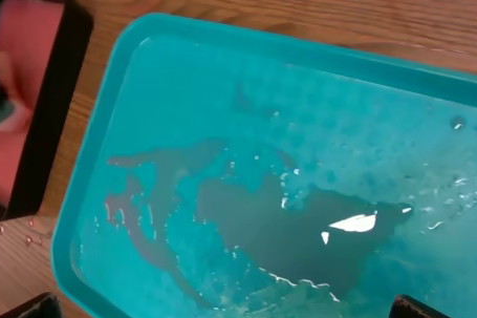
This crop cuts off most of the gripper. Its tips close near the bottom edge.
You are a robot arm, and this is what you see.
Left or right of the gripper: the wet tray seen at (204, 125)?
left
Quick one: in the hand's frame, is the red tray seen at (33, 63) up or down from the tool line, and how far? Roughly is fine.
up: 0.04 m
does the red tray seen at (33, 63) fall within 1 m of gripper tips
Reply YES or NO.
YES
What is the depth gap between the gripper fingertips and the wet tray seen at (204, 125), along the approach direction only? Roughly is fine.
around 0.24 m
